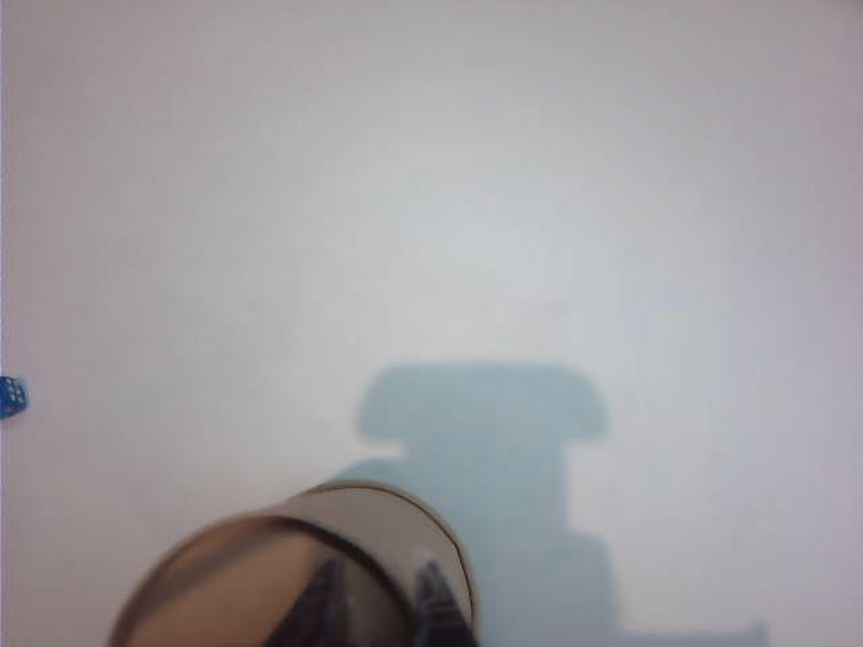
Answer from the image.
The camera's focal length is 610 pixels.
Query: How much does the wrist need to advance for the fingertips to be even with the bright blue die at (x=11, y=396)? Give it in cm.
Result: 10.3cm.
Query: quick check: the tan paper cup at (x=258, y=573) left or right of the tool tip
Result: Left.
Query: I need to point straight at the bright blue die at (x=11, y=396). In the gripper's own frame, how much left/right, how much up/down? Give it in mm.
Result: Left by 142mm and down by 52mm.
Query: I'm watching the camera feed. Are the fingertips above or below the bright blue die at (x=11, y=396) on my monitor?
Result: Below.
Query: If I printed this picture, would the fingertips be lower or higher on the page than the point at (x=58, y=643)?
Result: Higher.
